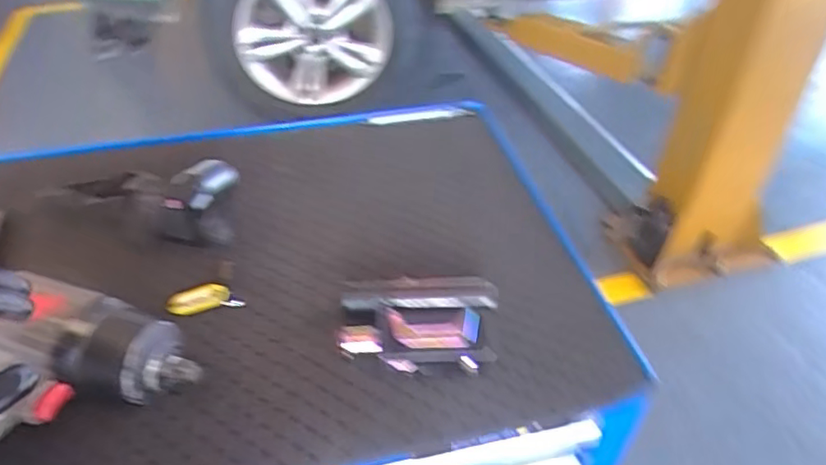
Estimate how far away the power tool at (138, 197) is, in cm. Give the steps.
Edge pixels: (37, 195), (233, 195)
Real span across the view ≈ 20.2 cm
Span in the image = 233 - 37 = 196 px
Focal length ≈ 570 px
Depth = focal length × real span / span in the image = 570 × 20.2 / 196 = 58.7 cm
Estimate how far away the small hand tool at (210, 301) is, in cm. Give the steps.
Edge pixels: (167, 312), (241, 299)
Real span across the view ≈ 6.7 cm
Span in the image = √((241 - 167)² + (312 - 299)²) = 75 px
Depth = focal length × real span / span in the image = 570 × 6.7 / 75 = 50.9 cm
